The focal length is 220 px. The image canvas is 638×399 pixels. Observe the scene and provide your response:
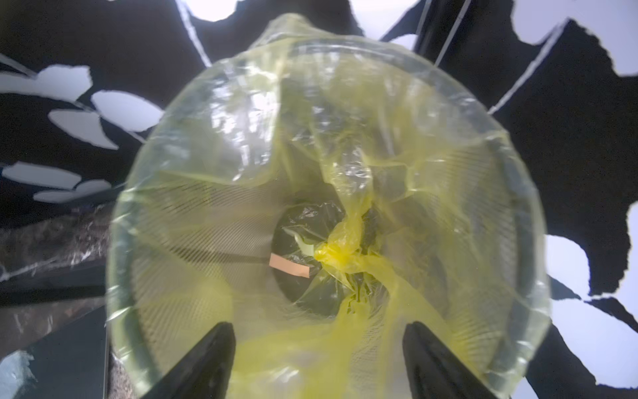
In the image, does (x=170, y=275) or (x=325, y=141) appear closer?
(x=170, y=275)

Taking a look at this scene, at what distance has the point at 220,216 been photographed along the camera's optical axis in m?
0.220

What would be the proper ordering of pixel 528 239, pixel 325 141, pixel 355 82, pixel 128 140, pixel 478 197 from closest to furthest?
pixel 528 239 → pixel 478 197 → pixel 355 82 → pixel 325 141 → pixel 128 140

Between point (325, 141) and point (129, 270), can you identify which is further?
point (325, 141)

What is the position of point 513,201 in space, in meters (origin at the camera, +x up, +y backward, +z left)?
(0.001, -0.124, -0.110)

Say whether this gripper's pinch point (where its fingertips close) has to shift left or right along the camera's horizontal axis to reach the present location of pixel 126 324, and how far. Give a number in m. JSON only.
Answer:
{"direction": "left", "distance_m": 0.101}

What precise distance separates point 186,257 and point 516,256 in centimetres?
21.7

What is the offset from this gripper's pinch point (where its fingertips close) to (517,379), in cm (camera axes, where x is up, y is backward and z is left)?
(-2.6, -0.9, -9.4)

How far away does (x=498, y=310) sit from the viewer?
123mm

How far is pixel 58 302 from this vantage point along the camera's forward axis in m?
0.393

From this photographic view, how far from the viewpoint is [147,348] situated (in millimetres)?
118

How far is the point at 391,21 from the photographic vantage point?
0.957ft

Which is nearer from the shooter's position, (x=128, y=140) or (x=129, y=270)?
(x=129, y=270)

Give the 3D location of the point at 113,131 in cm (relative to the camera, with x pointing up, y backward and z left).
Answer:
(10.5, -34.9, 31.6)

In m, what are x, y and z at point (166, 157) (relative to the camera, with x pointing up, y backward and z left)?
(0.029, -0.150, 0.101)

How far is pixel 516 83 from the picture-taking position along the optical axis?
0.230 meters

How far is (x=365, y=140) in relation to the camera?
0.211 m

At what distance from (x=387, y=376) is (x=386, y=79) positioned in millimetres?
183

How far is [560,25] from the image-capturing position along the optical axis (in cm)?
18.5

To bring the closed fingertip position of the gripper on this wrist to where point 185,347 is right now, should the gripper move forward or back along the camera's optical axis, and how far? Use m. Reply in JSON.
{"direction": "forward", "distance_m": 0.042}

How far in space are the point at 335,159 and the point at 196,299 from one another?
16.9 centimetres

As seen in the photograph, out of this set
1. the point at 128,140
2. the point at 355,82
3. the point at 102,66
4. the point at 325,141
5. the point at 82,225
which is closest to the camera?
the point at 355,82

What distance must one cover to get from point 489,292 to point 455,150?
8.3 cm

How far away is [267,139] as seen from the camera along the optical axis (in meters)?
0.185

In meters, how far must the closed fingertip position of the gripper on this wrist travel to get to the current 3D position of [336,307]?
0.263

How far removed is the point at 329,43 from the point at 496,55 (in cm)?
21.5

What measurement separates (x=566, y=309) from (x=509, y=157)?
230mm
